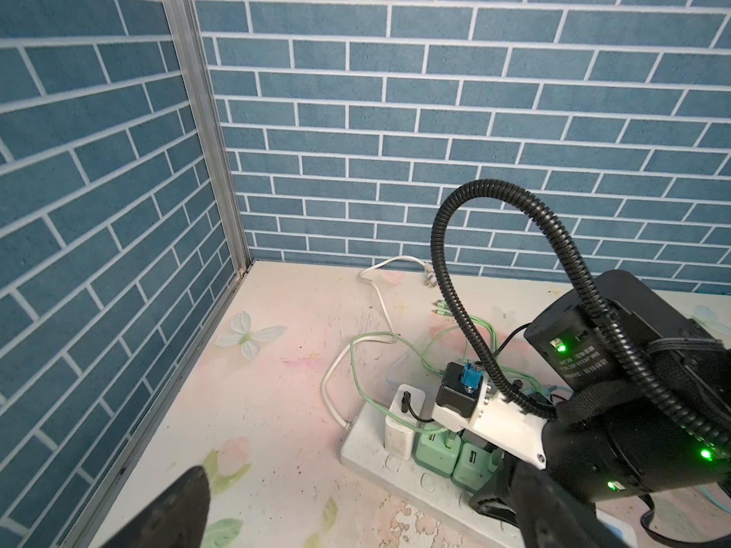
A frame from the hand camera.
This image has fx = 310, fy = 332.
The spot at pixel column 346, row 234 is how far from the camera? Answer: 70.4 centimetres
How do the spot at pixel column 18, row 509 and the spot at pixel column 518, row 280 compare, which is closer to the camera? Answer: the spot at pixel column 18, row 509
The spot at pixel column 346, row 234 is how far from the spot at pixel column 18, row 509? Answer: 60.0 centimetres
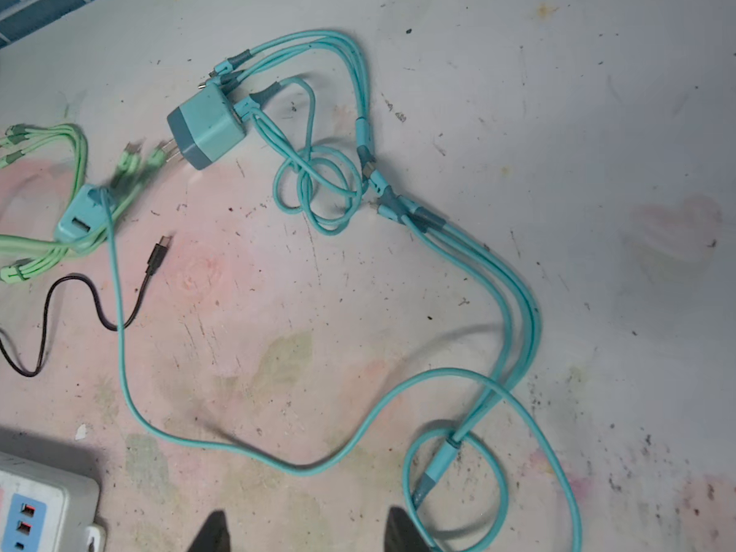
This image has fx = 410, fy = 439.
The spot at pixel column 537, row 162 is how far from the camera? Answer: 26.1 centimetres
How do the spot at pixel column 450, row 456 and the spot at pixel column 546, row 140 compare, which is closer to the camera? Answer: the spot at pixel column 450, row 456
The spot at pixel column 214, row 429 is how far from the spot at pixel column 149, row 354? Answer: 7.5 centimetres
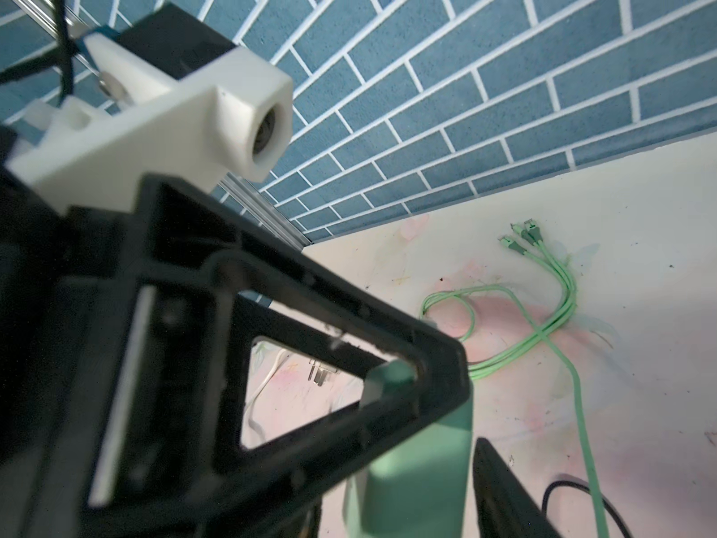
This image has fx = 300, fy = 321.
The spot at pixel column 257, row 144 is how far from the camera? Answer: 11.8 centimetres
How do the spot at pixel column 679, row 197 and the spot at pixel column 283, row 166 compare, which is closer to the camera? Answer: the spot at pixel column 679, row 197
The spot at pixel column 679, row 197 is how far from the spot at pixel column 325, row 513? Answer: 39.3 centimetres
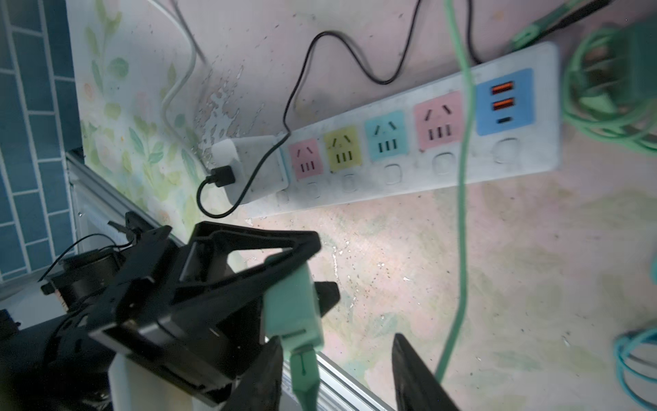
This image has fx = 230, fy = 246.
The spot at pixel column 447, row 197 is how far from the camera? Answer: 22.3 centimetres
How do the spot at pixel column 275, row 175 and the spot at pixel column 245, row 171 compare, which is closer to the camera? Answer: the spot at pixel column 245, row 171
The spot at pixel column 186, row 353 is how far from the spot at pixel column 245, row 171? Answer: 13.4 centimetres
